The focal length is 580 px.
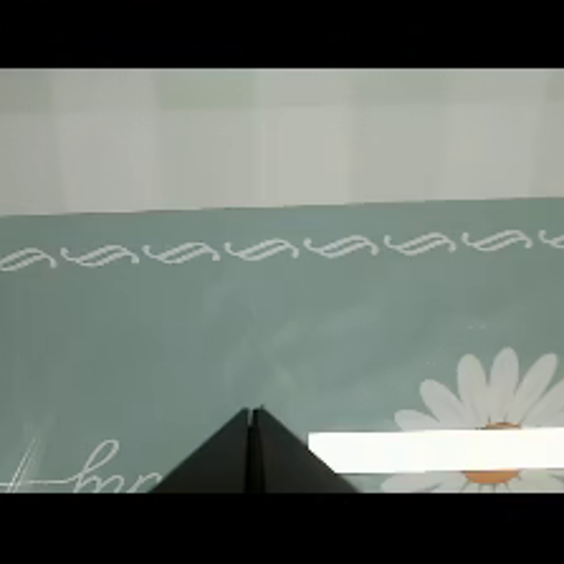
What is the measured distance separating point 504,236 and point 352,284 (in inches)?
3.03

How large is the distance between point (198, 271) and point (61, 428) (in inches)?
4.39

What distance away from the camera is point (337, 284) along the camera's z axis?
28.8 centimetres

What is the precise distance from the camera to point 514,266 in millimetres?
296

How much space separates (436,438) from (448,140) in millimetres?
160

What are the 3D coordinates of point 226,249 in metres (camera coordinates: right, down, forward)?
(-0.027, -0.016, 0.276)

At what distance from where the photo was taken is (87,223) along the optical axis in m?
0.263

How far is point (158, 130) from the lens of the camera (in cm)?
25.5

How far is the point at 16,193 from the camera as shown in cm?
25.4

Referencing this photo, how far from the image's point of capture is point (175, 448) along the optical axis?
0.306 meters

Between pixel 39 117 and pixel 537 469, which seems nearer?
pixel 39 117

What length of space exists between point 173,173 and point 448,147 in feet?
0.414

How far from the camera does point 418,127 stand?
0.884 feet

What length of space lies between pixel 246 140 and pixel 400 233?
0.284 ft

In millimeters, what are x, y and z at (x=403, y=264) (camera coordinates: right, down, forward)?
(59, -9, 290)

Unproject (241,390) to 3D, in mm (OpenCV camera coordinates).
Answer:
(-21, 57, 300)

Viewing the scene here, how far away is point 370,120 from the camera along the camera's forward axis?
26.6 cm

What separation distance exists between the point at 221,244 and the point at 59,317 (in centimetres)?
8.7

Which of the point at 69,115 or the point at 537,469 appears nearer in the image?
the point at 69,115

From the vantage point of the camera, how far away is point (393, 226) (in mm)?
284
